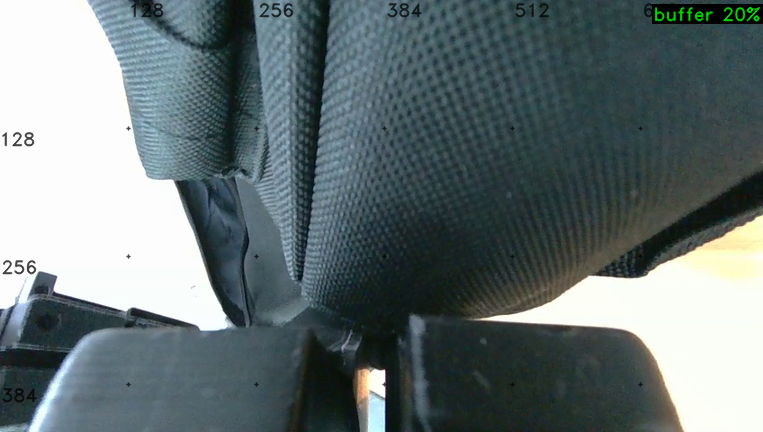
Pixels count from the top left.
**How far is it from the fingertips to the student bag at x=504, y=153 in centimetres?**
The student bag at x=504, y=153 sits 9.7 cm from the gripper's fingertips.

